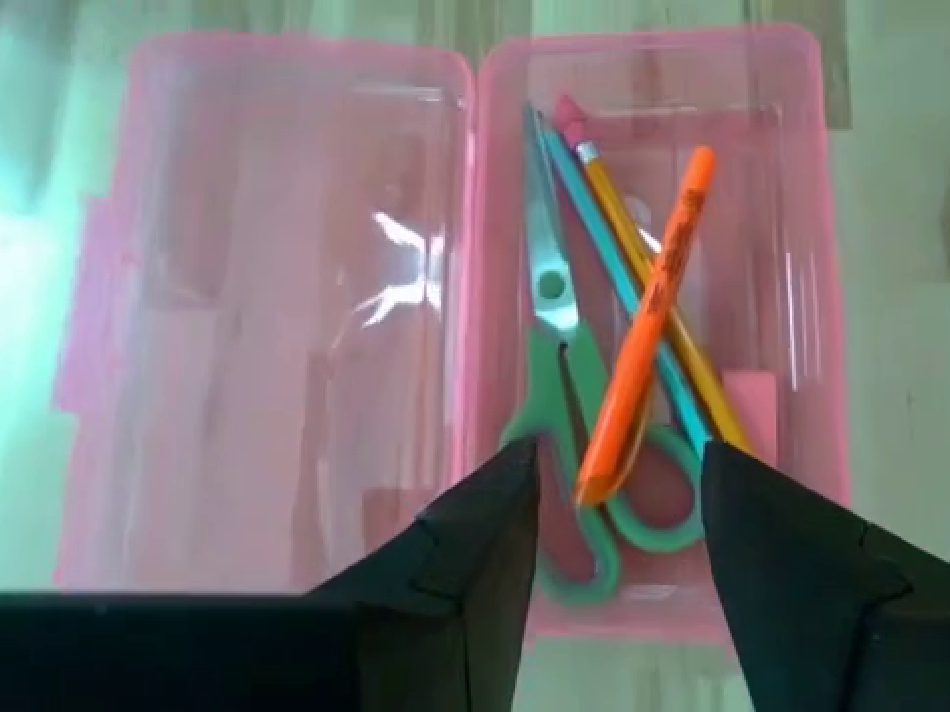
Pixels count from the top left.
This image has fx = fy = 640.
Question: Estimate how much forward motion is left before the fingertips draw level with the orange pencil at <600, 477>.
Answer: 9.4 centimeters.

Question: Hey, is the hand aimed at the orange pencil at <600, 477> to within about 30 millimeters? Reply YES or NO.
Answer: NO.

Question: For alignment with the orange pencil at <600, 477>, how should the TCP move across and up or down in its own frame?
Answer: 0.1 centimeters to the left / 5.6 centimeters down.

